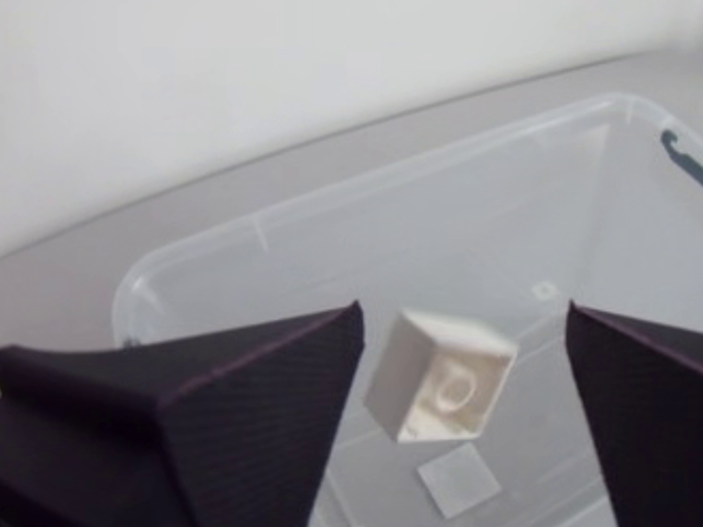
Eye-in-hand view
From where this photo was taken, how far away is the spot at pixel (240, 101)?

46 cm

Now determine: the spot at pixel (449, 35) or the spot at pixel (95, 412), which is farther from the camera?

the spot at pixel (449, 35)

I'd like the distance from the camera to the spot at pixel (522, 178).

23 cm

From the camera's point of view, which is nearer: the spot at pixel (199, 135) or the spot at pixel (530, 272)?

the spot at pixel (530, 272)

